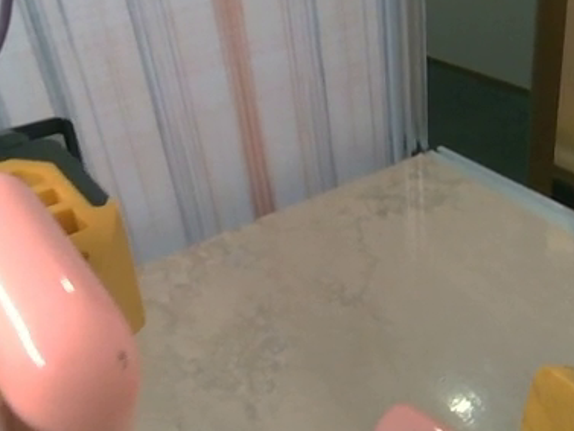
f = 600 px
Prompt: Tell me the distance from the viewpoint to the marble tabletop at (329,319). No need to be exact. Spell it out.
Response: six hundred twenty millimetres

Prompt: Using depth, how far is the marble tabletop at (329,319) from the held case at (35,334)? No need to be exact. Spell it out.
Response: five hundred forty-four millimetres

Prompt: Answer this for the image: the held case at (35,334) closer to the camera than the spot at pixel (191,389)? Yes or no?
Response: yes

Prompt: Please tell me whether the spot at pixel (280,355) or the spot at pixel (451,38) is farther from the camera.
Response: the spot at pixel (451,38)

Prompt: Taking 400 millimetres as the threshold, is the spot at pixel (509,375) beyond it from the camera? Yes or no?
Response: yes

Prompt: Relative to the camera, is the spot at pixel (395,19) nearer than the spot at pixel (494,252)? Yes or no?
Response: no

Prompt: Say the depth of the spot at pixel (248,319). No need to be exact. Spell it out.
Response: six hundred thirty-four millimetres

